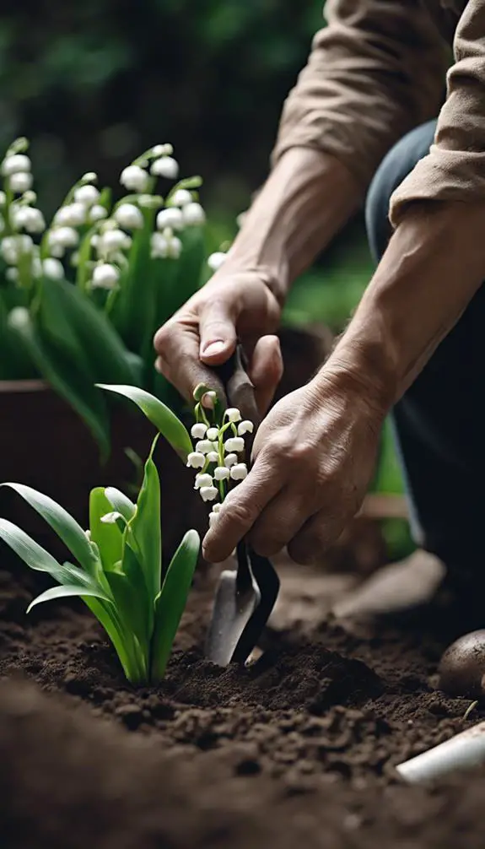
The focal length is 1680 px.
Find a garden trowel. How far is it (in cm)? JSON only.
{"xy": [252, 570], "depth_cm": 117.7}
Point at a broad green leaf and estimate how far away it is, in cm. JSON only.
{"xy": [149, 527], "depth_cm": 113.1}
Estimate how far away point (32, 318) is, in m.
1.40
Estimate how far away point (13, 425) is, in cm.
136.5
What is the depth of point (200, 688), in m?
1.10
